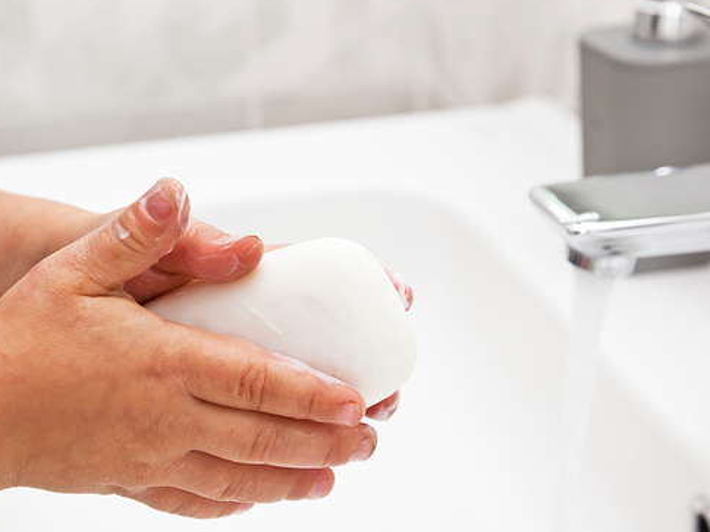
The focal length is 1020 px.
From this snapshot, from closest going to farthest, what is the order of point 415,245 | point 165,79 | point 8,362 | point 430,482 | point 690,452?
point 8,362 < point 690,452 < point 430,482 < point 415,245 < point 165,79

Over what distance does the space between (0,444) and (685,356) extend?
1.17 feet

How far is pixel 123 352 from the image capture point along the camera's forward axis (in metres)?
0.32

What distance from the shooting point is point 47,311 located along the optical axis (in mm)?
311

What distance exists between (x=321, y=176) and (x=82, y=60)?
1.24 ft

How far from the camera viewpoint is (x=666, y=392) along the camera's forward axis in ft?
1.64

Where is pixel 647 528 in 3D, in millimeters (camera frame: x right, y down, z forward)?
(141, 127, 496)

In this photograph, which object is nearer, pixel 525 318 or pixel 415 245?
pixel 525 318

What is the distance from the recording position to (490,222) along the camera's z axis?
0.67 meters

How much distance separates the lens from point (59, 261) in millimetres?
321

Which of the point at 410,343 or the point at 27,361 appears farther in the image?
the point at 410,343

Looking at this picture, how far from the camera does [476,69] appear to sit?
99 cm

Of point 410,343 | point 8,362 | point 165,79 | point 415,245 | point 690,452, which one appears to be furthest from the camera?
point 165,79

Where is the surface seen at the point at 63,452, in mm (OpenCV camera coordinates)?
(-93, 60, 317)

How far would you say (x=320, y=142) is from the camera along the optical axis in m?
0.80

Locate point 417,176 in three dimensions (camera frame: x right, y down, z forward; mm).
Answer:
(44, -64, 737)

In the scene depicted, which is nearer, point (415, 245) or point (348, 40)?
point (415, 245)

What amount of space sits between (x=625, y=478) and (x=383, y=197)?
0.29 m

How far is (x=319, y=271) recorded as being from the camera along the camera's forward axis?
353 mm

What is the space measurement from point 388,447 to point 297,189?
0.21 m

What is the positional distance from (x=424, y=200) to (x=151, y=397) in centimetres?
42

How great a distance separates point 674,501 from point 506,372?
169 millimetres

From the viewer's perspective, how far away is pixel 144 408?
1.05 ft
